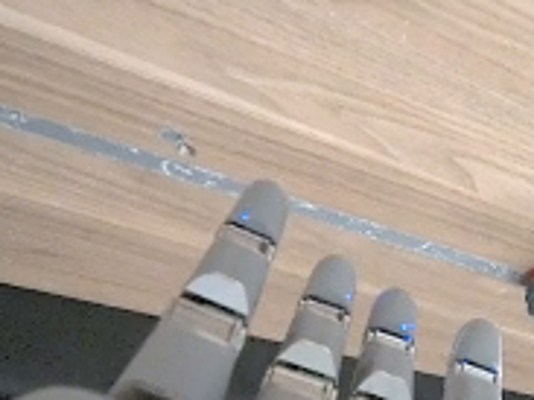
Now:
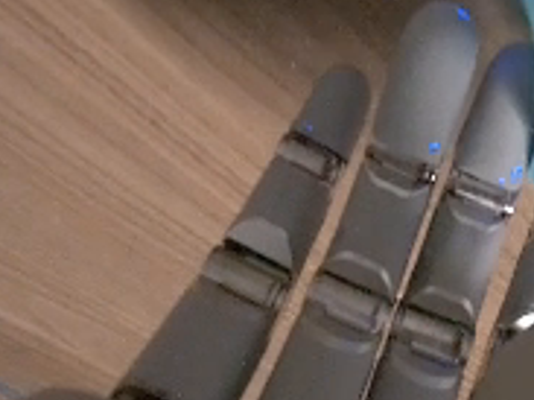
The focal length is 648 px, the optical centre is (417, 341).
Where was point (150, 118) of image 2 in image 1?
out of view
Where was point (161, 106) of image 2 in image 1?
out of view
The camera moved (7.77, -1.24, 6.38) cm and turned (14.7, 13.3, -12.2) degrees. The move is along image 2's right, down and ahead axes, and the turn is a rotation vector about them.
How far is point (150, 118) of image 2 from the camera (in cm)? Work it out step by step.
Match in image 1: out of view, so can't triangulate
Estimated depth ≈ 19.8 cm
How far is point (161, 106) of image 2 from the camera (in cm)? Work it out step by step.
Match in image 1: out of view, so can't triangulate
Estimated depth ≈ 19.4 cm
